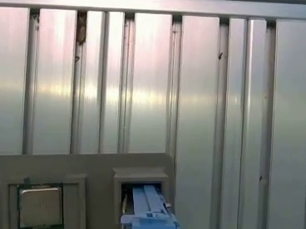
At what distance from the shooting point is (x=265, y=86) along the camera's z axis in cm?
28.8

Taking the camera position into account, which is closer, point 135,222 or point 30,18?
point 135,222

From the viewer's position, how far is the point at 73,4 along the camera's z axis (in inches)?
10.96

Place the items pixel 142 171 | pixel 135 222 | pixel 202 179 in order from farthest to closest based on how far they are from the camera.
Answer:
pixel 202 179, pixel 142 171, pixel 135 222

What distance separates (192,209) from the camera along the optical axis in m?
0.273

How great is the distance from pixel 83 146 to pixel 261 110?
0.501 feet

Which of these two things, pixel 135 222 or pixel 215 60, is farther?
pixel 215 60

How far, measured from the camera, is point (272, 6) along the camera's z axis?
0.290 m

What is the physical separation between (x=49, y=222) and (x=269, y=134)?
196 millimetres

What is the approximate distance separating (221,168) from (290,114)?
7.4 centimetres

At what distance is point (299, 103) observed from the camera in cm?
28.7

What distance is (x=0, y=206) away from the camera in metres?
0.253

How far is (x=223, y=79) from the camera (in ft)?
0.941

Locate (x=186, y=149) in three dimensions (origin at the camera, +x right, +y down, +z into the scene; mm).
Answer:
(28, 30, 277)

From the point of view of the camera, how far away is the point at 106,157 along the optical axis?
0.862 feet

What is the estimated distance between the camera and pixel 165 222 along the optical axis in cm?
13.1

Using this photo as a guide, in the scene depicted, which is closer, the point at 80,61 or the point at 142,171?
the point at 142,171

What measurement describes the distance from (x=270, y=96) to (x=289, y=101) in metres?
0.016

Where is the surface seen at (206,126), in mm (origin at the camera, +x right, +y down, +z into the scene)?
(45, 10, 280)

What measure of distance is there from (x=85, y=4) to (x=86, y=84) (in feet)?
0.220

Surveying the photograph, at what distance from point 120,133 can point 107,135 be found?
1.1cm

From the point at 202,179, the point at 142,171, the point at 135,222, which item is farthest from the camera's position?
the point at 202,179

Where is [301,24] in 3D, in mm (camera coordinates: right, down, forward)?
(126, -76, 292)
